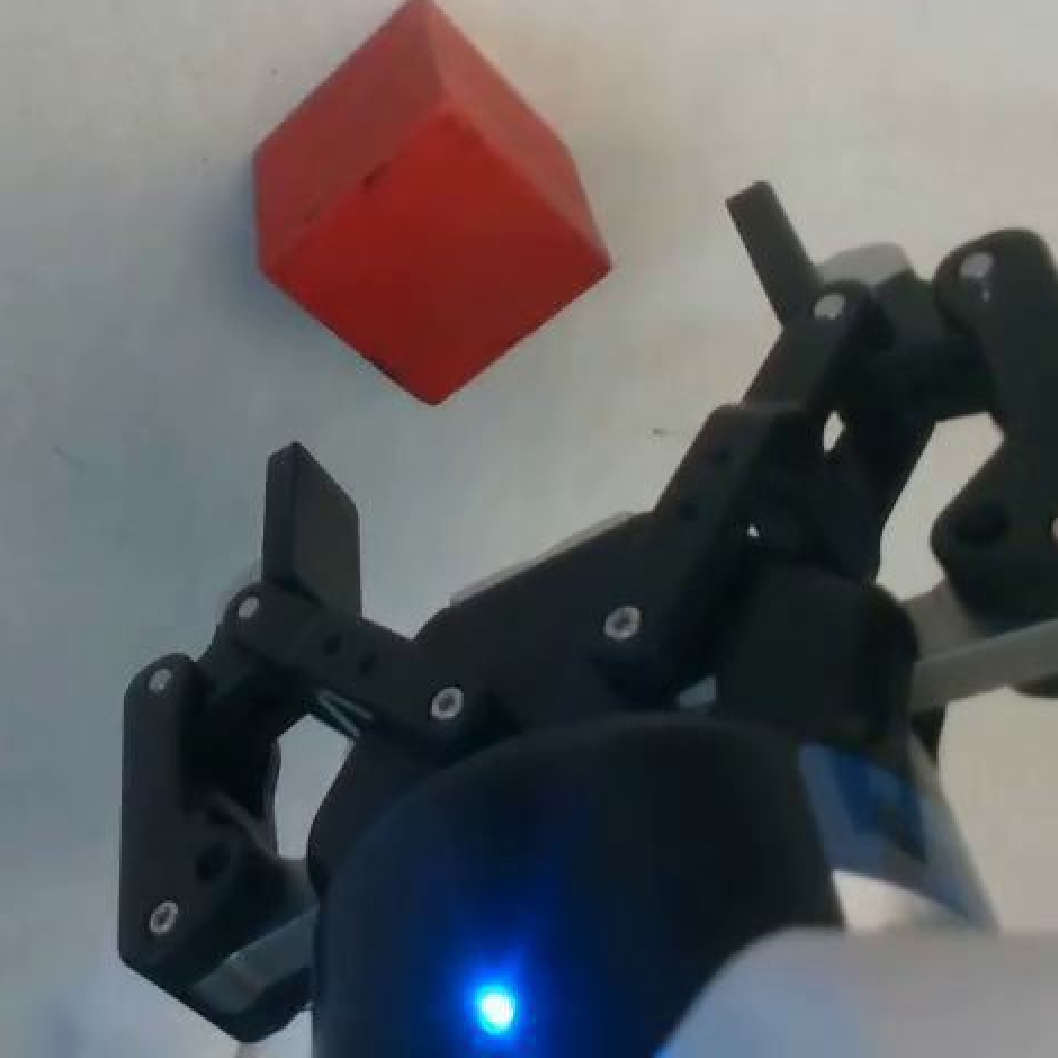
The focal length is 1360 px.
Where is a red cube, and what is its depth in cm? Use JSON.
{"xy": [428, 199], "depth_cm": 25.0}
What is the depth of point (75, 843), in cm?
46.1
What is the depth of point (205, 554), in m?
0.375
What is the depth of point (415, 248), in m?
0.257
